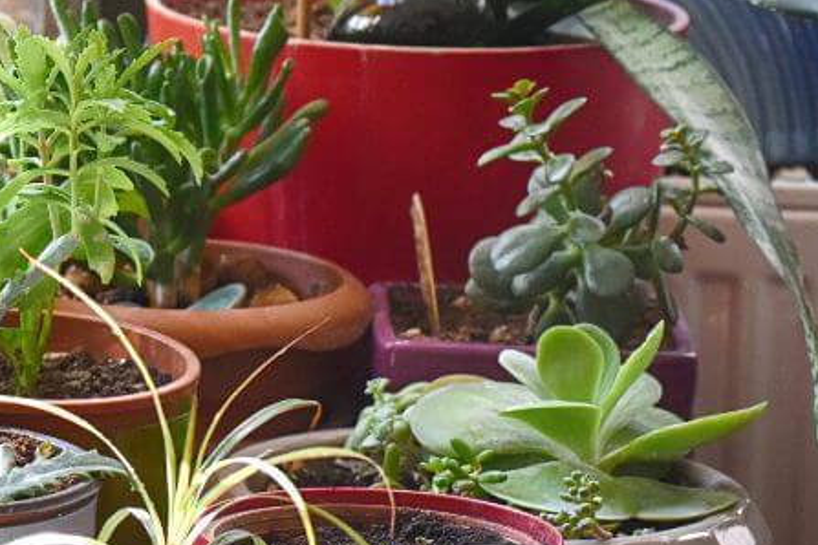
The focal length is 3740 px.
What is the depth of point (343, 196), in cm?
202.5
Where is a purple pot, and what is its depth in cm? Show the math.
Location: (485, 355)
Edge pixels: (368, 342), (694, 375)
Span in the image = sqrt((694 - 368)^2 + (375 - 342)^2) = 328 px
Real span ≈ 16.1 cm
Distance from the camera = focal length * real span / span in the image = 3740 * 16.1 / 328 = 183.6 cm
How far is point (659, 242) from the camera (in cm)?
184.9
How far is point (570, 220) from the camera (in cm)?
183.5
